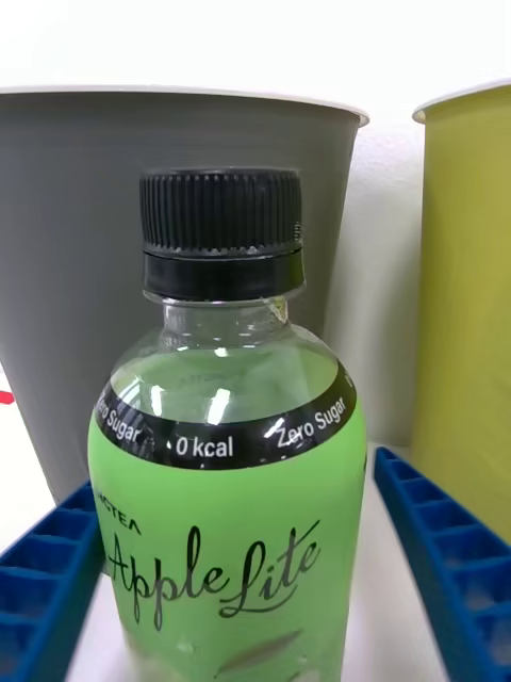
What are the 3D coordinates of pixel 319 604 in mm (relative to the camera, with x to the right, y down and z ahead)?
(14, 55, 87)

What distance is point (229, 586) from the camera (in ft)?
0.249

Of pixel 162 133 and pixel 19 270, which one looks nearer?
pixel 162 133

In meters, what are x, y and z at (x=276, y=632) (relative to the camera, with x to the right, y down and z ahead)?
(0.004, 0.058, 0.083)

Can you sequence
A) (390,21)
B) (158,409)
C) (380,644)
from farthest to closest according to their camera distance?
(390,21) → (380,644) → (158,409)

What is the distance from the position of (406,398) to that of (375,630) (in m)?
0.163

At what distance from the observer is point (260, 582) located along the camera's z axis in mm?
77

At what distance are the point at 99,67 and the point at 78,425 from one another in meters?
0.239

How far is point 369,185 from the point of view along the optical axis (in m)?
0.262

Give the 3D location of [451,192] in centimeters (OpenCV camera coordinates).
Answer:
(6.9, -5.2, 14.5)

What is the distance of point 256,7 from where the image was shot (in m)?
0.237

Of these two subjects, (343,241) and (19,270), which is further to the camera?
(343,241)

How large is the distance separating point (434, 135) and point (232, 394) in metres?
0.134

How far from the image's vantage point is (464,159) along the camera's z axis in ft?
0.442

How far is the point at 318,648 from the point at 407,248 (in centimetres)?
23.8

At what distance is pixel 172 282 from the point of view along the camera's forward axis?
0.254 ft

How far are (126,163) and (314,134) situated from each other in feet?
0.213

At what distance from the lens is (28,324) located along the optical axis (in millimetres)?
152

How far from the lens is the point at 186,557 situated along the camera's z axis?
74mm

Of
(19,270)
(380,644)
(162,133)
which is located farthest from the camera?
(380,644)

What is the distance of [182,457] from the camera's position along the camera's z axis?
0.232 ft

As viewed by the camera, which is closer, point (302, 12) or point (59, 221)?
point (59, 221)

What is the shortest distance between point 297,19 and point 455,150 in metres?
0.158
